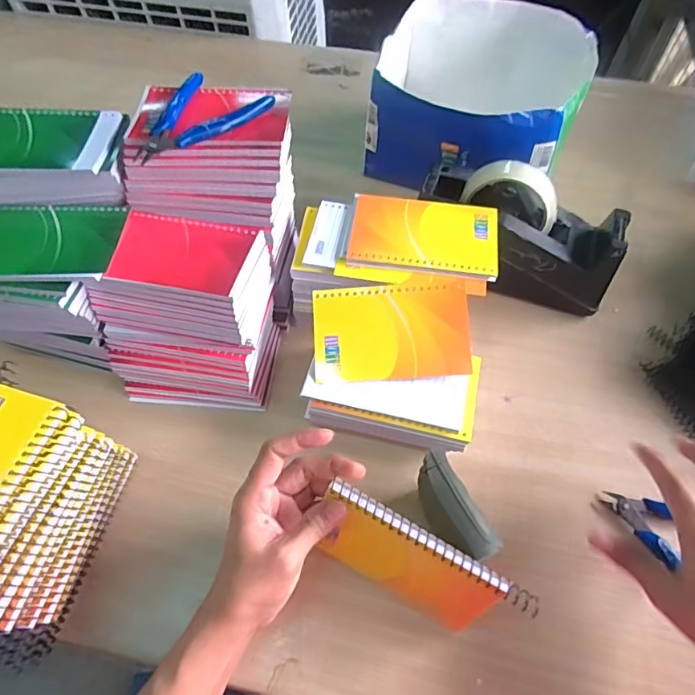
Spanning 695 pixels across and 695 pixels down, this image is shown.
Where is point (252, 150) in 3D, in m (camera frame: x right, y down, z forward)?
(-0.079, -0.164, 0.412)

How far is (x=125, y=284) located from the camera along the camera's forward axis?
0.39 meters

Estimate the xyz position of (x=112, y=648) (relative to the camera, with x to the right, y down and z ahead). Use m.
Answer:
(-0.175, 0.224, 0.368)

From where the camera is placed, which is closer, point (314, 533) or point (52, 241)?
point (314, 533)

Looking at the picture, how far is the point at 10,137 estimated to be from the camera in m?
0.43

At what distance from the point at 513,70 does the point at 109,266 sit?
21.87 inches

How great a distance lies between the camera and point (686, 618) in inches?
11.73

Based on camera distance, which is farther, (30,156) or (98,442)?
(30,156)

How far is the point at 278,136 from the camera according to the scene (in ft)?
1.37

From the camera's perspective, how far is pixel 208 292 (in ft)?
1.24

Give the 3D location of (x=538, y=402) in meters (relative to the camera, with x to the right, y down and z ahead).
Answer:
(0.180, 0.052, 0.465)

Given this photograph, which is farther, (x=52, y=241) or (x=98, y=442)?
(x=52, y=241)

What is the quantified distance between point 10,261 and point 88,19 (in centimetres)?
71.7

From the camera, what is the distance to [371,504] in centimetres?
32.3

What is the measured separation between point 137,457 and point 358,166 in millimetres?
445

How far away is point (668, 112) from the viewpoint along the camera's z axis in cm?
74.3

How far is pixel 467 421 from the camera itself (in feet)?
1.29

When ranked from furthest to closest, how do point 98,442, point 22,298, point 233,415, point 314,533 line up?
point 233,415, point 22,298, point 98,442, point 314,533

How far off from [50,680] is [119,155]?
1.41 meters

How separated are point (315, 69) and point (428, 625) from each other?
766mm

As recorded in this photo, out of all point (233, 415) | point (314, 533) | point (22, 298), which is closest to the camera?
point (314, 533)

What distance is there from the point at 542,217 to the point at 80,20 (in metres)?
0.91

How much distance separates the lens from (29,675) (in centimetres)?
123.3
